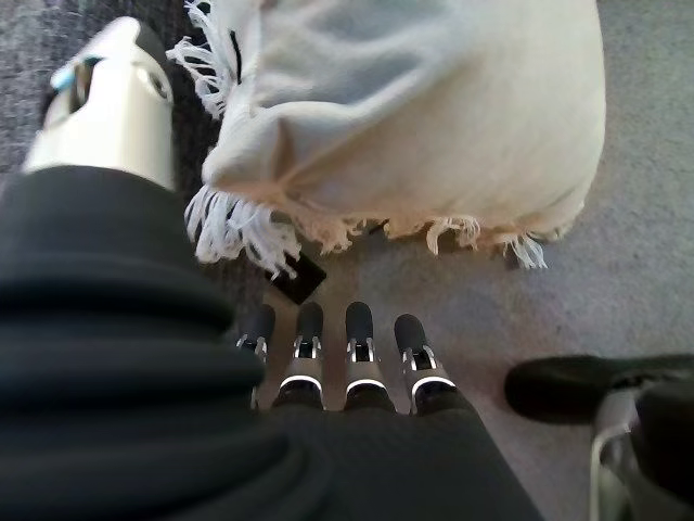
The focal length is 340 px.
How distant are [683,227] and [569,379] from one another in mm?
205

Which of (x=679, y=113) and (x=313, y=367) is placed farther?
(x=679, y=113)

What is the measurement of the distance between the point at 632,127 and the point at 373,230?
32.6 cm

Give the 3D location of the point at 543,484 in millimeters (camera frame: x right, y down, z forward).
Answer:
(272, 302, 422)

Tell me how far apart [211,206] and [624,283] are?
1.509 feet

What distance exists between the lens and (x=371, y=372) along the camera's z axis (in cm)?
11.5

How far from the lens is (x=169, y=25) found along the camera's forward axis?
8.39 inches

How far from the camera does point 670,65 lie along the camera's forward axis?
381 millimetres

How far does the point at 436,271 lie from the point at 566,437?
243mm

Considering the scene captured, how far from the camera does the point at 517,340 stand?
441mm

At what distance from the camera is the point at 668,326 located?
37.2 cm

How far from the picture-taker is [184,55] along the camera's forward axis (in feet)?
0.687

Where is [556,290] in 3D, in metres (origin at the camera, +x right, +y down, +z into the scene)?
(0.290, 0.064, 0.423)

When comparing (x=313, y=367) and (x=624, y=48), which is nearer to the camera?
(x=313, y=367)

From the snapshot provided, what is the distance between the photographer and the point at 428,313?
1.611 ft

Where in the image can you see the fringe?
[249,233]

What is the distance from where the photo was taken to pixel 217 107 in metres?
0.207
